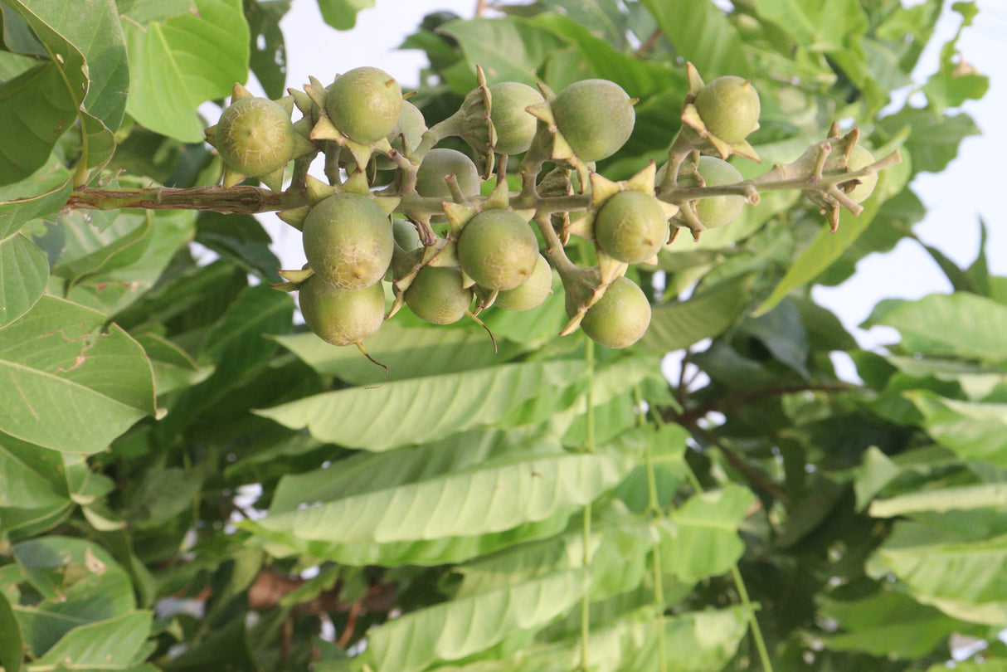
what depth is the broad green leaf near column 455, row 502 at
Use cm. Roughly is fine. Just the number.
45

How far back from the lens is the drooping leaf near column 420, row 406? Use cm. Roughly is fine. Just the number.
47

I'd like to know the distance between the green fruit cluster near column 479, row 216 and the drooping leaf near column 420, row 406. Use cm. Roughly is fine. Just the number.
21

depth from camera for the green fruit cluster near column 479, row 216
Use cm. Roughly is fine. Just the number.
27

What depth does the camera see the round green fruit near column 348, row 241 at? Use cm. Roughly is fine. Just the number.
26

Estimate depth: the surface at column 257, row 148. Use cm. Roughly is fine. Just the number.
27

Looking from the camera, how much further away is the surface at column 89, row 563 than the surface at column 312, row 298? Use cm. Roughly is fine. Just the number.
21

